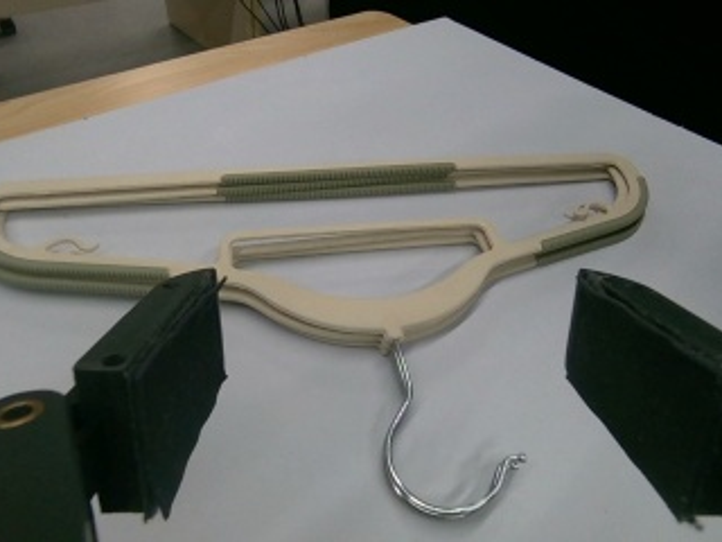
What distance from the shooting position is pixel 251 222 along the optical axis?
0.947ft

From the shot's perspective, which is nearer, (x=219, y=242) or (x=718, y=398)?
(x=718, y=398)

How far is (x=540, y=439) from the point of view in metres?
0.214

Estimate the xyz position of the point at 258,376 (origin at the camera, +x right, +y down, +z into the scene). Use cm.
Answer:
(-4.6, 4.7, 22.0)

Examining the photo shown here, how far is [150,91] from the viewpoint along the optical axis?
16.31 inches

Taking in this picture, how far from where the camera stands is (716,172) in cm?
37.4

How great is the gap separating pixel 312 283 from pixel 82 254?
11.9 centimetres

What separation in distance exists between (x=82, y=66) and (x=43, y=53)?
17.2cm

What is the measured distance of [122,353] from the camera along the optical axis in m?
0.067

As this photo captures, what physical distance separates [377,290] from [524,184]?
0.149 meters

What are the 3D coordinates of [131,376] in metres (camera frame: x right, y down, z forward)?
(-0.031, 0.014, 0.064)

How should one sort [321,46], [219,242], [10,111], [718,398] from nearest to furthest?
[718,398] → [219,242] → [10,111] → [321,46]

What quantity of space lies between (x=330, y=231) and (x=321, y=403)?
0.345 ft

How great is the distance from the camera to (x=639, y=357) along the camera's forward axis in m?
0.081

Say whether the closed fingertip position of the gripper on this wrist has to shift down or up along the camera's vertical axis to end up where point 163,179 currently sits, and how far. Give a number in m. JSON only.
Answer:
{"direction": "up", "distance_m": 0.063}

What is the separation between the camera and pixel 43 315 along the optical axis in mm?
229

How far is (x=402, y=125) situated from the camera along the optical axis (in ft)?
1.236

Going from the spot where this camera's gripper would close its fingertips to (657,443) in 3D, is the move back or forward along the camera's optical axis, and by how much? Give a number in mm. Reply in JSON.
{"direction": "back", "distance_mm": 36}

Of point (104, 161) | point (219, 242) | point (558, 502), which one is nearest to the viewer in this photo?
point (558, 502)

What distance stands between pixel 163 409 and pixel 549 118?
0.411 metres

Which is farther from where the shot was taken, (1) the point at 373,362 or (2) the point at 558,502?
(1) the point at 373,362

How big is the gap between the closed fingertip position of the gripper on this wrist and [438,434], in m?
0.118

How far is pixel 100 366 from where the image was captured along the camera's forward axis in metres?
0.064

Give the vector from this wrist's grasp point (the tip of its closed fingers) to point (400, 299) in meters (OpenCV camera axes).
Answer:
(0.014, 0.007, 0.138)

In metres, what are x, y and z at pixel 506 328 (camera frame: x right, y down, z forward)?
(0.074, 0.030, 0.254)

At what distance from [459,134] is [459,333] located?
18.8 cm
